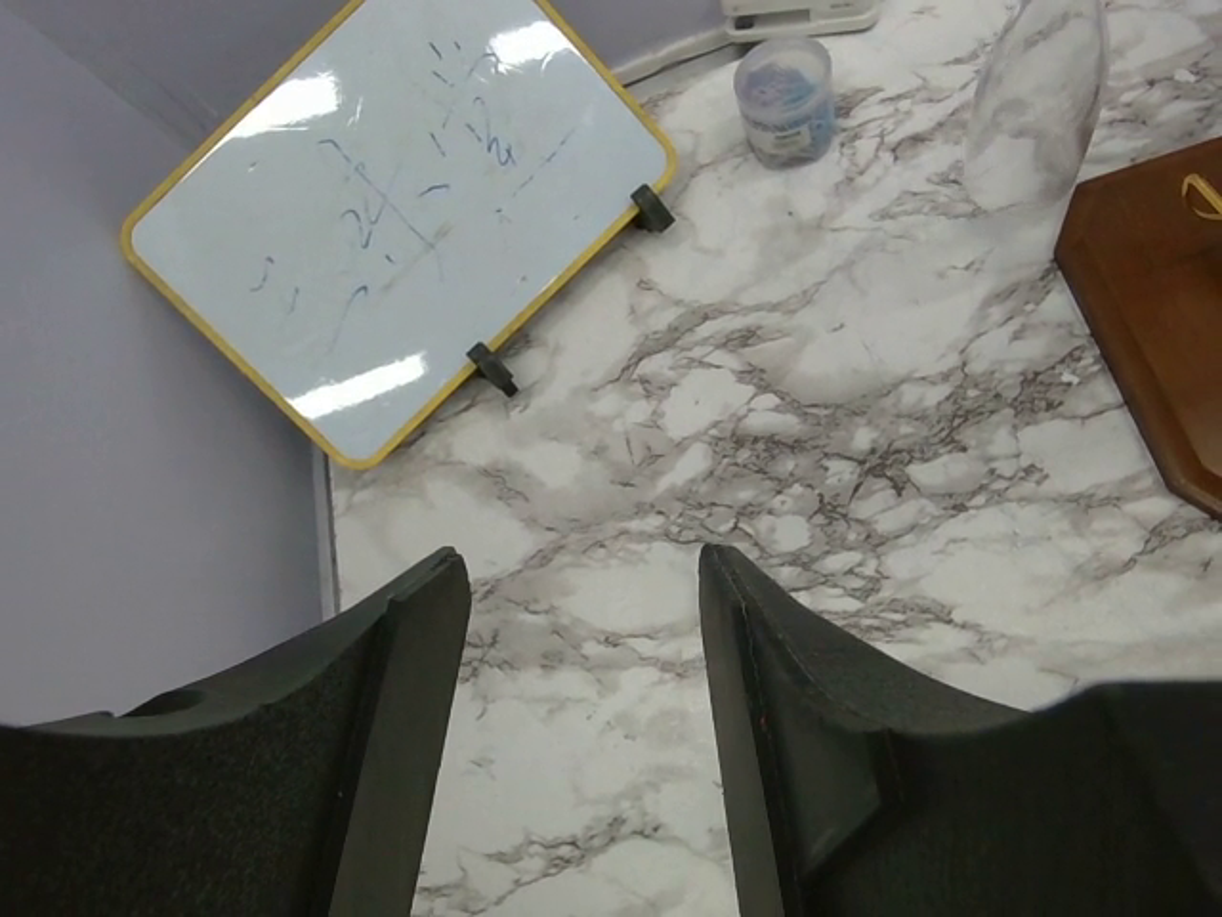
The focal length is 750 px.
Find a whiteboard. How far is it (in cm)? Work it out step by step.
Location: (443, 157)
Edge pixels: (280, 72), (520, 322)
Size in pixels = √((520 - 280)² + (322 - 72)²) = 347 px
True size ≈ 20.9 cm
Depth = focal length × true size / size in pixels = 750 × 20.9 / 347 = 45.2 cm
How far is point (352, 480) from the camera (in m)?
0.518
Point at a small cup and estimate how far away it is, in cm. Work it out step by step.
Location: (783, 81)
Edge pixels: (739, 105), (832, 99)
Size in pixels = √((832 - 739)² + (105 - 99)²) = 93 px
True size ≈ 5.7 cm
Depth = focal length × true size / size in pixels = 750 × 5.7 / 93 = 46.0 cm
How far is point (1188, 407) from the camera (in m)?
0.367
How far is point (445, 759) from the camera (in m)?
0.438
